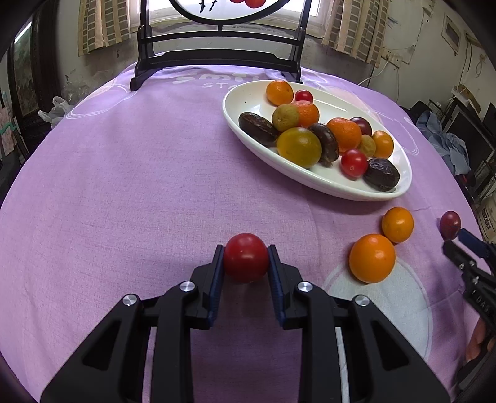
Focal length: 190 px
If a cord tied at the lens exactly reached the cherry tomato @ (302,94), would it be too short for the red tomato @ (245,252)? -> no
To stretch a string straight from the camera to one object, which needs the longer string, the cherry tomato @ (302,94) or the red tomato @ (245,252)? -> the cherry tomato
